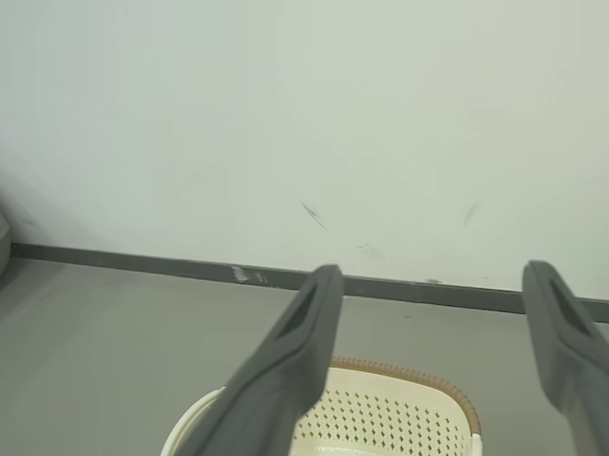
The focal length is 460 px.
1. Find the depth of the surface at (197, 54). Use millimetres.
about 666 mm
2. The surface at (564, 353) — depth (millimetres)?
about 71 mm
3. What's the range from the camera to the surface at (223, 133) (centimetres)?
about 72.9 cm
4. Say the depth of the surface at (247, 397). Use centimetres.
about 7.4 cm
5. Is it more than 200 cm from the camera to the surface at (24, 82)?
no
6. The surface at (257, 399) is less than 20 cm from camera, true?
yes
